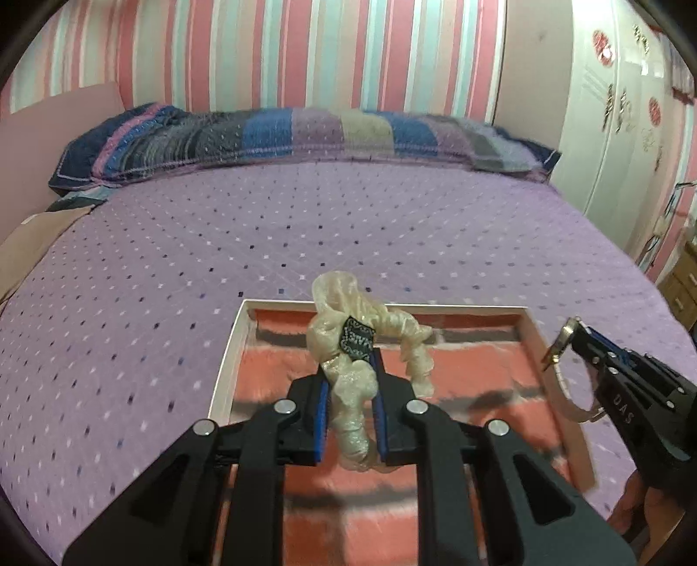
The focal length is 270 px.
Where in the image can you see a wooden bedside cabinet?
(682, 288)

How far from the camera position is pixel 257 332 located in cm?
26.5

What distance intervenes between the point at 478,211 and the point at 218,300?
1.856 ft

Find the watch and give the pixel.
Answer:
[562, 375]

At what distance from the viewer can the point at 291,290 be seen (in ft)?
1.05

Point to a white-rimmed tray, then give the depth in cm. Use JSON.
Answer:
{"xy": [227, 353], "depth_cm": 20.5}

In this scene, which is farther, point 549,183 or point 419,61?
point 419,61

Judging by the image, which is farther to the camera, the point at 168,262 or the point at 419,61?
the point at 419,61

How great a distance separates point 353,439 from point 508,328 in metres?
0.29

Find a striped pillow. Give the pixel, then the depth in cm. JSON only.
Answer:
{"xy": [283, 135], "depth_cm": 72.2}

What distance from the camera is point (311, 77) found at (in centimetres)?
106.7

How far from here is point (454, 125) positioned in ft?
2.97

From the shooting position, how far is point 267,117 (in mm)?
762

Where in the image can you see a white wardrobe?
(619, 109)

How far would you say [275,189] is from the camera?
568 millimetres

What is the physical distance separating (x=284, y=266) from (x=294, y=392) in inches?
11.19

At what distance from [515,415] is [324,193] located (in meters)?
0.53

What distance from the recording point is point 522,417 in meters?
0.20

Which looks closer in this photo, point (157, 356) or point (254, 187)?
point (157, 356)

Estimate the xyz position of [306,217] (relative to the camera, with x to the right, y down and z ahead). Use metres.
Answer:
(-0.077, -0.121, 0.463)

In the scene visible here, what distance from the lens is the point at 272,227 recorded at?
0.43 metres

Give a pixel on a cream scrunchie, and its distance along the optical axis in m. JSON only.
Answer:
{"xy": [349, 348], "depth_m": 0.107}

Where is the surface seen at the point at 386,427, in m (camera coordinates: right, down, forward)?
(0.011, 0.041, 0.070)
